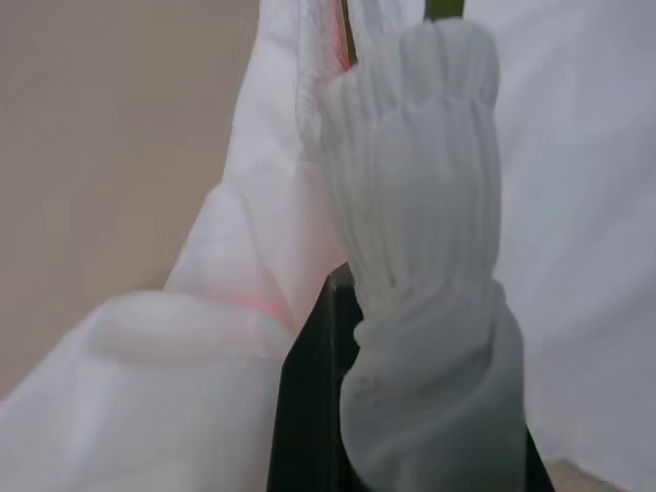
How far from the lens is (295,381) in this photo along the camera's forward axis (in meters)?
0.069

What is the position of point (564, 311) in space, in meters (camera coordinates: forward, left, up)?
(0.173, -0.095, -0.027)

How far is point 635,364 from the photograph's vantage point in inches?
6.53

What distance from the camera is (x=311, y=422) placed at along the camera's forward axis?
6.4 cm

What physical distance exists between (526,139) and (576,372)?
0.096 m

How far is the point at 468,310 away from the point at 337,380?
0.023m

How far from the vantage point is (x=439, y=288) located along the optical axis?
68mm

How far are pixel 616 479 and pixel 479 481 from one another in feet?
0.431

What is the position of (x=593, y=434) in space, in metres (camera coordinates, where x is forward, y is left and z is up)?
(0.159, -0.099, -0.071)

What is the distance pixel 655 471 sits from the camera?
151mm

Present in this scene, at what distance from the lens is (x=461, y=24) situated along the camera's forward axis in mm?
63

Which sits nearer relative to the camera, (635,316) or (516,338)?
(516,338)

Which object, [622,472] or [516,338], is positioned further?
[622,472]

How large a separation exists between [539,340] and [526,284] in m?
0.022

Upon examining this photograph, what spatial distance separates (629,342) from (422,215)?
149mm

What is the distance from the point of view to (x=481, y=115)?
6.9cm

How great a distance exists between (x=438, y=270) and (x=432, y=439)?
2.5 centimetres

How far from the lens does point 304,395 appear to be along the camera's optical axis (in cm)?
6.7

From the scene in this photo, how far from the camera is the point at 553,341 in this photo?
0.556 ft

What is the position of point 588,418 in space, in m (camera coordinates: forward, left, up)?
(0.161, -0.099, -0.065)

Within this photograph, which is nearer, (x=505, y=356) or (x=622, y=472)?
(x=505, y=356)
